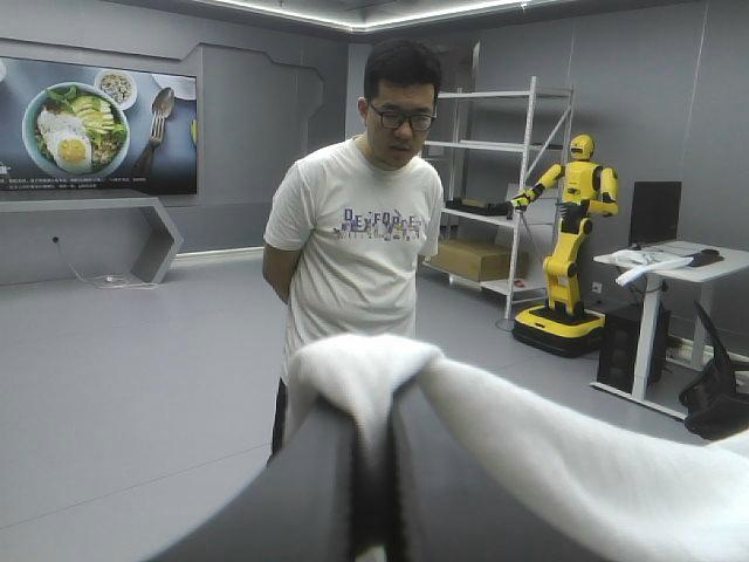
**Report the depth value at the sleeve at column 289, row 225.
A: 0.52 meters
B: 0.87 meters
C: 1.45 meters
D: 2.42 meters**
C

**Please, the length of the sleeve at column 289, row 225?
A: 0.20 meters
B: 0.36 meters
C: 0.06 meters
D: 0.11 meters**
A

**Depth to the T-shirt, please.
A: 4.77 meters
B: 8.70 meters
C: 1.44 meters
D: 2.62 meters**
C

